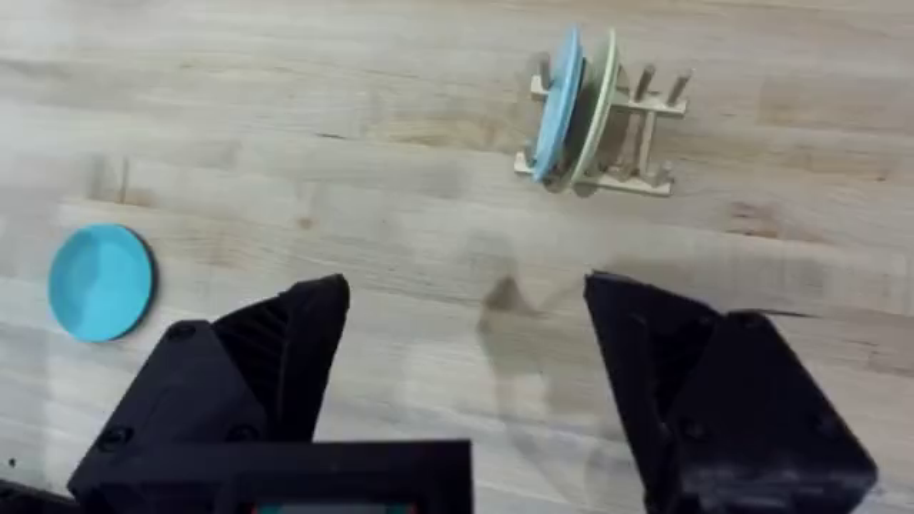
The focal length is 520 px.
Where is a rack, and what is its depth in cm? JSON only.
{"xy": [614, 136], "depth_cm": 44.1}
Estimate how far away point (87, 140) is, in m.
0.537
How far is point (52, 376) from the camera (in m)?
0.519
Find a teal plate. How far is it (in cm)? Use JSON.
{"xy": [99, 280], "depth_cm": 51.6}
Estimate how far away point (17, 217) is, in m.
0.543
